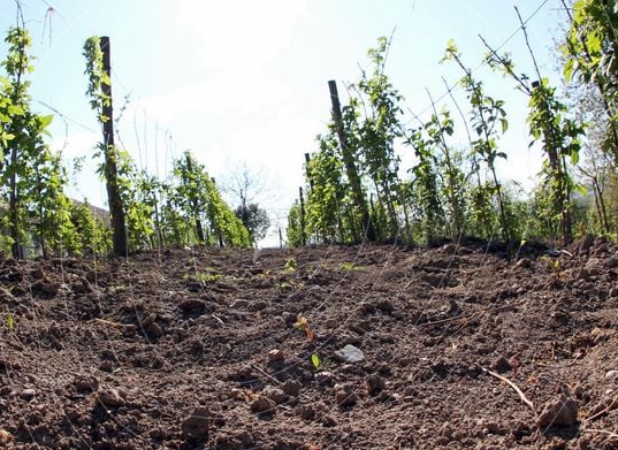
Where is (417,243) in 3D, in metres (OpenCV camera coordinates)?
(1.11, 0.19, 7.24)

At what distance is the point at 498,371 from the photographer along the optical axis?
3766 mm

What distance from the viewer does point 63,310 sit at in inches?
184

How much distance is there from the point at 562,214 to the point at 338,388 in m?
3.53

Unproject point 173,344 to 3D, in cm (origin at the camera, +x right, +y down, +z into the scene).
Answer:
(-88, 77, 441)

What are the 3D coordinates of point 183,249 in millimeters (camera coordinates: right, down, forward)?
(-1331, 256, 7310)

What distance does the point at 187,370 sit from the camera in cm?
408

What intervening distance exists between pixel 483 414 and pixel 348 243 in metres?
5.48

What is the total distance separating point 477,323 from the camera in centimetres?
444

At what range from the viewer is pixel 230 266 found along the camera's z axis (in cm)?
639

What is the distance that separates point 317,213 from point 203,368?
702 cm

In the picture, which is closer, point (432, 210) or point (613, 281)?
point (613, 281)

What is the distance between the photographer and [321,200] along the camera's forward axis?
10.7m

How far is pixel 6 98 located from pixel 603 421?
449 cm

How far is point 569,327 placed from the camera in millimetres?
4209

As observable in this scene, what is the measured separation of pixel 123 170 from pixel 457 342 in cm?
467

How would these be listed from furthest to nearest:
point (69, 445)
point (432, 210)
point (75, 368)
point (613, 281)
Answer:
point (432, 210) > point (613, 281) > point (75, 368) > point (69, 445)

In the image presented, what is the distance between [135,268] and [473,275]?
282 cm

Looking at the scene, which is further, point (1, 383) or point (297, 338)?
point (297, 338)

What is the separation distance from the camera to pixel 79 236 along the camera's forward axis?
11.7 meters

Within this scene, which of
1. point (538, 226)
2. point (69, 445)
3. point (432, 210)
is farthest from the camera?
point (538, 226)

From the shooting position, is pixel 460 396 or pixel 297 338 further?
pixel 297 338

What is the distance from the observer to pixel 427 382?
3711 millimetres
